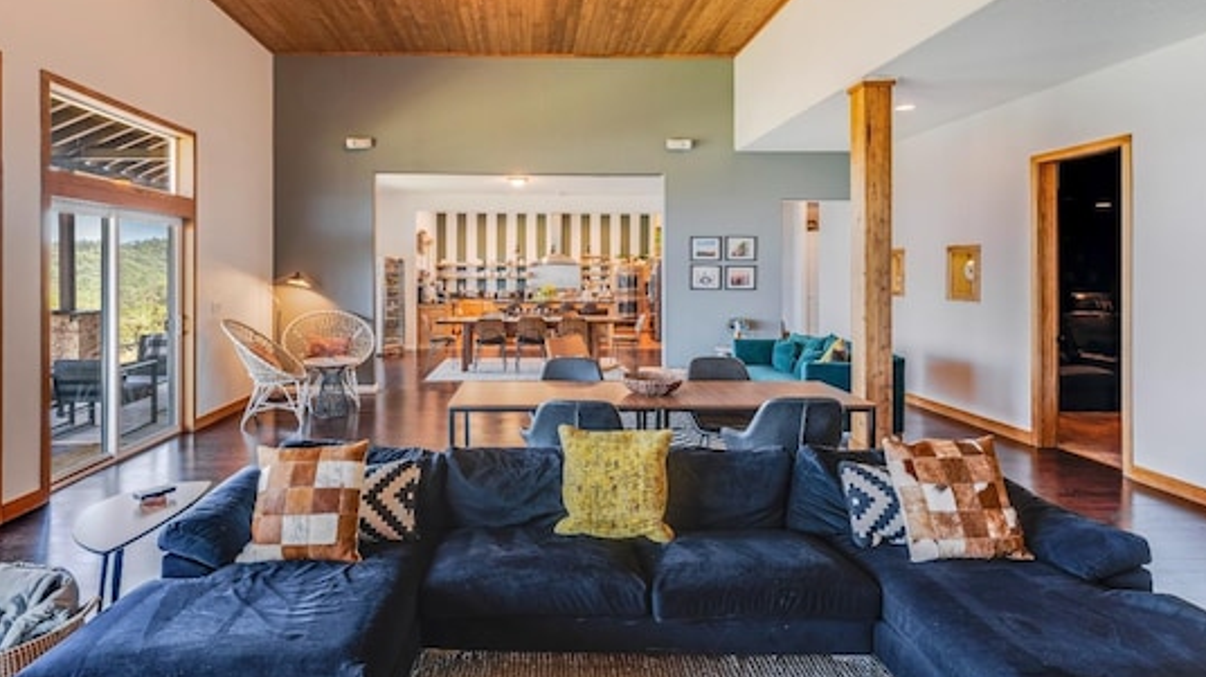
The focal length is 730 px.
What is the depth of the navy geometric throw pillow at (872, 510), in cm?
291.6
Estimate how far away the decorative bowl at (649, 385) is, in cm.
484.6
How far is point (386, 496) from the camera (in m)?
2.963
